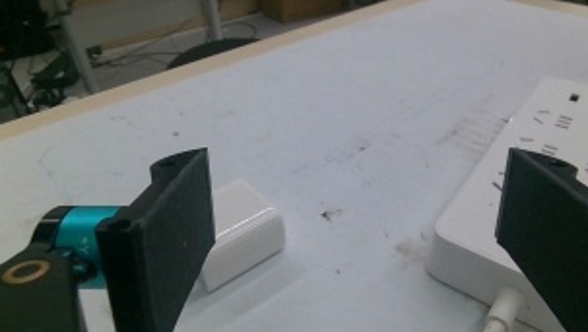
For this image, determine the depth of point <458, 257>. (in m) Return JSON.

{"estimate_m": 0.194}

From the camera, how far is point <358, 35>, in m? Return JSON.

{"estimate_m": 0.501}

Tell me the distance between the camera and point <340, 8>. (in m) Return JSON.

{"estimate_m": 2.752}

Where along the depth axis is point <288, 140>, counting from the camera, in m? Return JSON.

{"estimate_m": 0.328}

how far is point <288, 140> from point <229, 127> in real life
(in m) Return JSON.

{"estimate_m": 0.054}

